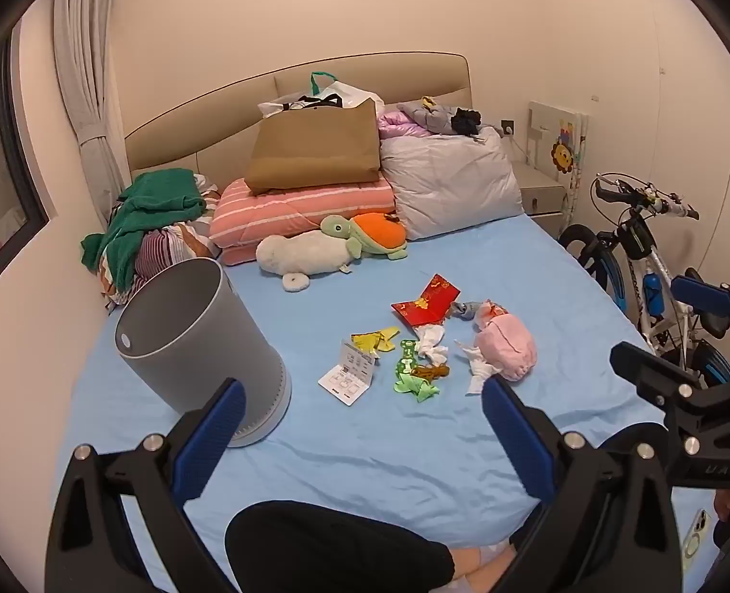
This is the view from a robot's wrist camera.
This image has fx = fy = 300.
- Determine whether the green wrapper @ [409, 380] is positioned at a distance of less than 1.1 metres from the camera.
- yes
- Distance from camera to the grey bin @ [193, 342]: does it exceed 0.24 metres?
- yes
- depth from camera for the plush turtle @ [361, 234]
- 0.823 metres
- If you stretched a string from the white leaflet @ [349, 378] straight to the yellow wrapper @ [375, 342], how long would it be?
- 0.095 metres
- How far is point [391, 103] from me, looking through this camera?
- 1.052 metres
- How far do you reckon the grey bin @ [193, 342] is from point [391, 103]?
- 1.182 metres
